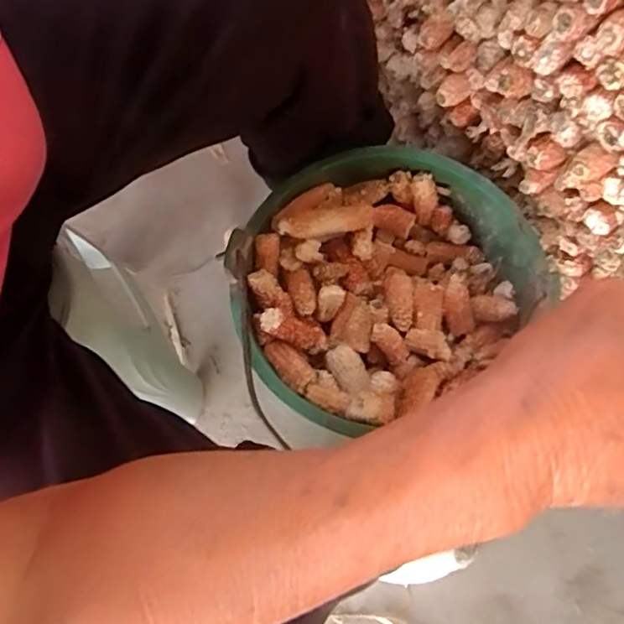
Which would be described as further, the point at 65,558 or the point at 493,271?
the point at 493,271

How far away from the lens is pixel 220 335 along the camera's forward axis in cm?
84.9

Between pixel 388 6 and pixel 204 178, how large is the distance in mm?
412

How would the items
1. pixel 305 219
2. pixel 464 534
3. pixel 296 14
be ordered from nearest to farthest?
1. pixel 464 534
2. pixel 296 14
3. pixel 305 219

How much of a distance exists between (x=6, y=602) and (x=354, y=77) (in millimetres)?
469

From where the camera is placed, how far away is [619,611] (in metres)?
0.666

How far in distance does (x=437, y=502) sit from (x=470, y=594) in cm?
56.5

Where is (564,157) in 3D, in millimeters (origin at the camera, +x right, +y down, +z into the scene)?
(248, -152, 569)

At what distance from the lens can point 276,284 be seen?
0.608 m

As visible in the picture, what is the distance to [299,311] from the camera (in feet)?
1.961

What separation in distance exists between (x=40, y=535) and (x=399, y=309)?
426 mm

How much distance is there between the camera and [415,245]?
0.673 metres

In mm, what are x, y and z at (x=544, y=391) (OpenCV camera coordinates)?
(85, 29, 211)

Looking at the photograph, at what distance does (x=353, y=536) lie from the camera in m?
0.215

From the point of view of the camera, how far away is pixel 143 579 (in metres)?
0.218

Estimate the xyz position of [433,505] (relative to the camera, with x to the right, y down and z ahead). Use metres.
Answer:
(0.044, 0.070, 0.210)

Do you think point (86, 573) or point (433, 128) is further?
point (433, 128)

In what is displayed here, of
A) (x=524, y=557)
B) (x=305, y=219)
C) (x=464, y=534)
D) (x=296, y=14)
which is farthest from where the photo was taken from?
(x=524, y=557)

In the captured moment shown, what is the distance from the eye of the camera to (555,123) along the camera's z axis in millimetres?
536

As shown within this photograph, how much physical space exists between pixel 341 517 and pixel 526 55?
0.473 m

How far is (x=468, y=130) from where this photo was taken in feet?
2.090

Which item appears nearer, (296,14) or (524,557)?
(296,14)

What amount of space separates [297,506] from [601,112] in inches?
17.87
